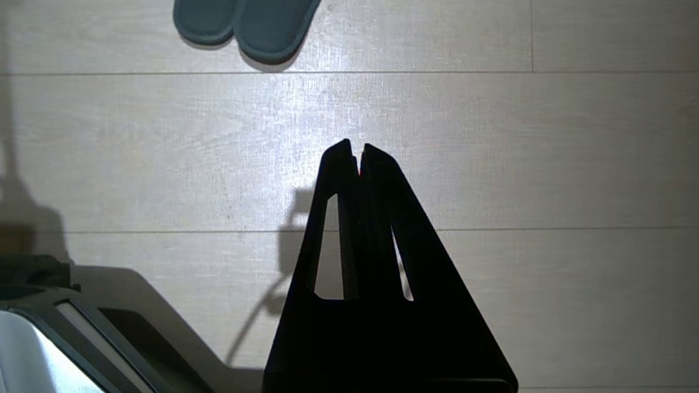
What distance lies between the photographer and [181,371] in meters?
0.560

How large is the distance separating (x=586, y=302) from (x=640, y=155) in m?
0.196

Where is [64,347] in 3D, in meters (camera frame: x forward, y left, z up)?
(0.317, 0.202, -0.107)

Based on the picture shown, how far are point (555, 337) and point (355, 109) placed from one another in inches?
14.74

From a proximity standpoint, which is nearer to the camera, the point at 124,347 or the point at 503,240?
the point at 124,347

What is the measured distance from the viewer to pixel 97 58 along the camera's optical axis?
54.3 centimetres

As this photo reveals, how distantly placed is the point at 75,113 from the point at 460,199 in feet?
1.599

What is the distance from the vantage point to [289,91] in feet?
1.844

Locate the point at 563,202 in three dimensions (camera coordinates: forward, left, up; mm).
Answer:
(588, -263, -7)

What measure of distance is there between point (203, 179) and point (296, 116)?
5.42 inches

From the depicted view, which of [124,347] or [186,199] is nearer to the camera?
[124,347]

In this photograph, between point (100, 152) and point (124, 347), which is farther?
point (100, 152)

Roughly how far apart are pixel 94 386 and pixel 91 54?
0.408 meters

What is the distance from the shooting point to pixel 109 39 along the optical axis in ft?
1.783

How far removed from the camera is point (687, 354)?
601mm

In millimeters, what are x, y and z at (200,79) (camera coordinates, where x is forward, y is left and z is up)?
(553, 186, 144)

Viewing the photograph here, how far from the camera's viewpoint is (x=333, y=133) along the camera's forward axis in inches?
22.29

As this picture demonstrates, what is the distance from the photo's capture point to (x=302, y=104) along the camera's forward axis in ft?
1.849

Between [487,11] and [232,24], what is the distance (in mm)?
316

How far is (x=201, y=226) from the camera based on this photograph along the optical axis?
21.98 inches

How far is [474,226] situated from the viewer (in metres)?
0.581
